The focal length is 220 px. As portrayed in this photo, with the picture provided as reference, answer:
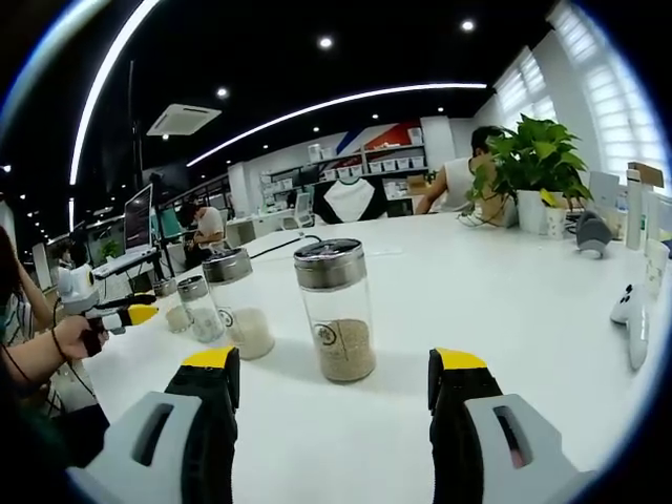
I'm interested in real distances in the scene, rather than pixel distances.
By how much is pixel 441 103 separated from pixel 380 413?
532.4 centimetres

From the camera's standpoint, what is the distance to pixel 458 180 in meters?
1.110

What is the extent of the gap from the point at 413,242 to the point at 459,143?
5.008 meters

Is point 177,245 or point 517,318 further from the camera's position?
point 177,245

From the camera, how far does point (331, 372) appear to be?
17.7cm

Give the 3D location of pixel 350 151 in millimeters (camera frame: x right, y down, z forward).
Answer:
(405, -2408, 4902)

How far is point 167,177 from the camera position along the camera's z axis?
1555 mm

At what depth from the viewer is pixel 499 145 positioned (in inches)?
18.20

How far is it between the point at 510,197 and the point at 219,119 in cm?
419.8

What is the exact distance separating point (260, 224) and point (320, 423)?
3.606 meters

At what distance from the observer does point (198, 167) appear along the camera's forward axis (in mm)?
5250

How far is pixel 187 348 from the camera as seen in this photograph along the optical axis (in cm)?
25.0

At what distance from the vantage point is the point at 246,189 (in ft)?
18.941

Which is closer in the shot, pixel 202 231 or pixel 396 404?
pixel 396 404

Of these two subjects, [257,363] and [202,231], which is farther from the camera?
[202,231]

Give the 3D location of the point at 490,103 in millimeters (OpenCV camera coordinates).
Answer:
(2946, -2793, 2631)

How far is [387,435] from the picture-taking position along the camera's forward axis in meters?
0.114

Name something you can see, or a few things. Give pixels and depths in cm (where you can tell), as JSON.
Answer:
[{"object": "small jar", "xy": [196, 309], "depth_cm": 25.1}, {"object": "potted plant", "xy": [533, 173]}]
